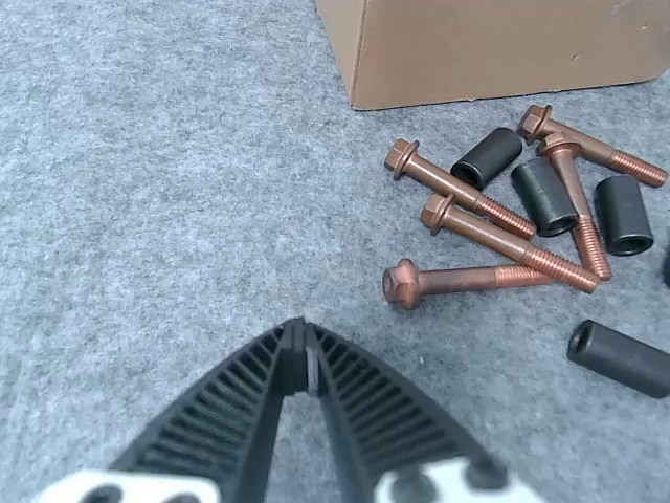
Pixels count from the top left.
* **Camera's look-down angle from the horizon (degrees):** 60°
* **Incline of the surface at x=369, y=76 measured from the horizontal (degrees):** 90°
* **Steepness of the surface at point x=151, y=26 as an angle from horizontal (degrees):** 0°
